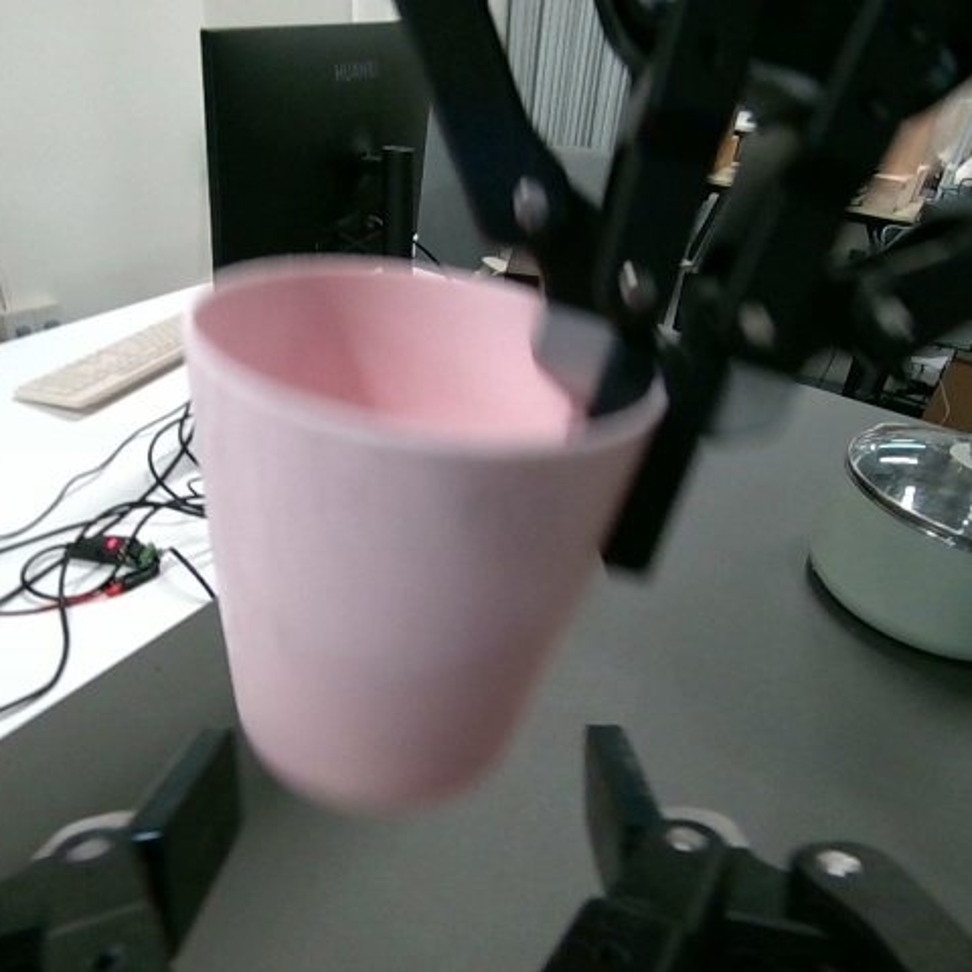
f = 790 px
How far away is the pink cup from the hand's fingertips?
7.8 cm.
